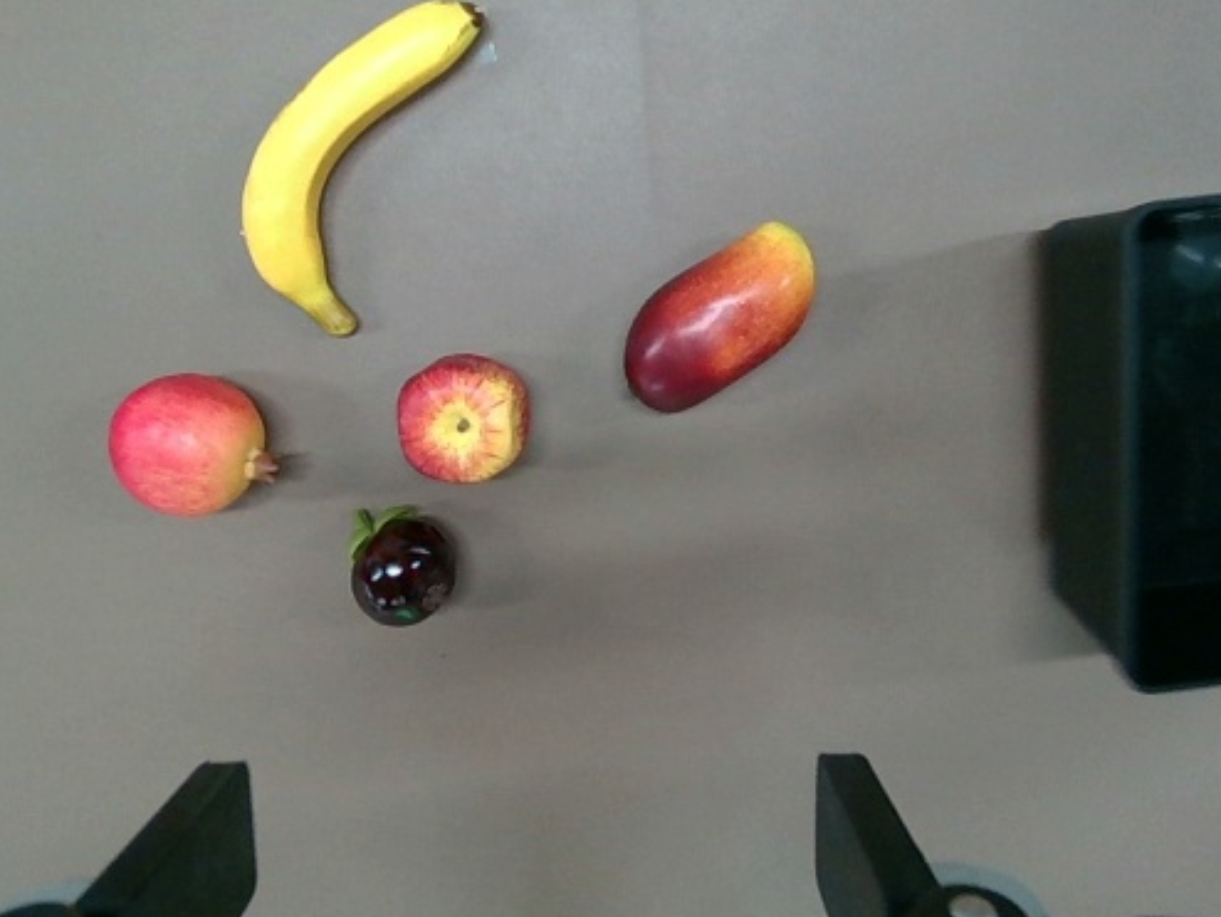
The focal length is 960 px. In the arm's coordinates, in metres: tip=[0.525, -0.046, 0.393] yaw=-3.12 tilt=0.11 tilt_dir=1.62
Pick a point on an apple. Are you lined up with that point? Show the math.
Apple: pixel (463, 406)
Spot straight below the gripper: (580, 388)
Gap right in the image ≈ -0.059 m
Gap up in the image ≈ 0.002 m
Image right, in the arm's axes = (cos(yaw), sin(yaw)) = (cos(-3.12), sin(-3.12)) = (-1.000, -0.022)
Image up, in the arm's axes = (-sin(yaw), cos(yaw)) = (0.022, -1.000)
Move = gap right · image right + gap up · image up = -0.059 · (-1.000, -0.022) + 0.002 · (0.022, -1.000) = (0.059, -0.001) m
Goal = tip + move = (0.525, -0.046) + (0.059, -0.001) = (0.584, -0.047) m
Distance to move = √(0.059² + (-0.001)²) = 0.059 m
Lined up (within 0.02 m)? 0.059 ≥ 0.02, so no
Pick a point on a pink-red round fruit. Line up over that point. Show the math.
Pink-red round fruit: pixel (189, 451)
Spot straight below the gripper: (580, 388)
Gap right in the image ≈ -0.200 m
Gap up in the image ≈ -0.017 m
Image right, in the arm's axes = (cos(yaw), sin(yaw)) = (cos(-3.12), sin(-3.12)) = (-1.000, -0.022)
Image up, in the arm's axes = (-sin(yaw), cos(yaw)) = (0.022, -1.000)
Move = gap right · image right + gap up · image up = -0.200 · (-1.000, -0.022) + (-0.017) · (0.022, -1.000) = (0.200, 0.021) m
Goal = tip + move = (0.525, -0.046) + (0.200, 0.021) = (0.725, -0.025) m
Distance to move = √(0.200² + 0.021²) = 0.201 m
Lined up already (within 0.02 m)? 0.201 ≥ 0.02, so no
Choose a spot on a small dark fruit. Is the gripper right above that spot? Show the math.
Small dark fruit: pixel (404, 554)
Spot straight below the gripper: (580, 388)
Gap right in the image ≈ -0.098 m
Gap up in the image ≈ -0.082 m
Image right, in the arm's axes = (cos(yaw), sin(yaw)) = (cos(-3.12), sin(-3.12)) = (-1.000, -0.022)
Image up, in the arm's axes = (-sin(yaw), cos(yaw)) = (0.022, -1.000)
Move = gap right · image right + gap up · image up = -0.098 · (-1.000, -0.022) + (-0.082) · (0.022, -1.000) = (0.096, 0.084) m
Goal = tip + move = (0.525, -0.046) + (0.096, 0.084) = (0.621, 0.038) m
Distance to move = √(0.096² + 0.084²) = 0.128 m
Lined up (within 0.02 m)? 0.128 ≥ 0.02, so no
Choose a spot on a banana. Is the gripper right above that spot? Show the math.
Banana: pixel (426, 38)
Spot straight below the gripper: (580, 388)
Gap right in the image ≈ -0.073 m
Gap up in the image ≈ 0.188 m
Image right, in the arm's axes = (cos(yaw), sin(yaw)) = (cos(-3.12), sin(-3.12)) = (-1.000, -0.022)
Image up, in the arm's axes = (-sin(yaw), cos(yaw)) = (0.022, -1.000)
Move = gap right · image right + gap up · image up = -0.073 · (-1.000, -0.022) + 0.188 · (0.022, -1.000) = (0.077, -0.186) m
Goal = tip + move = (0.525, -0.046) + (0.077, -0.186) = (0.602, -0.232) m
Distance to move = √(0.077² + (-0.186)²) = 0.201 m
Lined up (within 0.02 m)? 0.201 ≥ 0.02, so no
